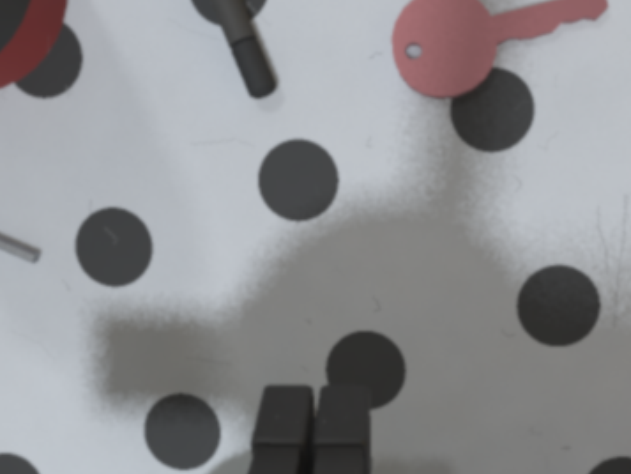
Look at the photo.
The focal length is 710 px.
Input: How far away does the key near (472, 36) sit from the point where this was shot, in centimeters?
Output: 16.5 cm, roughly.
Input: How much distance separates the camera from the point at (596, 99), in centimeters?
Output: I'd say 16.4 cm.
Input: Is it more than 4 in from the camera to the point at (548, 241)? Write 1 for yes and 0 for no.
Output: 1
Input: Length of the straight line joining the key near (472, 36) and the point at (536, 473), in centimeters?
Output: Somewhere around 10.6 cm.
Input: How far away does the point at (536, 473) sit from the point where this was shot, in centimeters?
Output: 16.8 cm.
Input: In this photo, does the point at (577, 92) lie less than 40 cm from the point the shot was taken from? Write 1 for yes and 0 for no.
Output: 1
